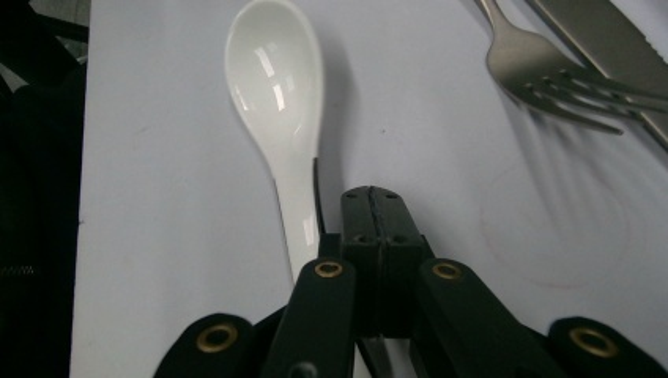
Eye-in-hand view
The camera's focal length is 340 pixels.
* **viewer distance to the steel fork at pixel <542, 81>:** 11cm.
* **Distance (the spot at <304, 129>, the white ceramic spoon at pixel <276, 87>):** 2cm.
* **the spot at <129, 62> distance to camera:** 17cm.
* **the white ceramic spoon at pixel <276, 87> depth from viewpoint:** 11cm.
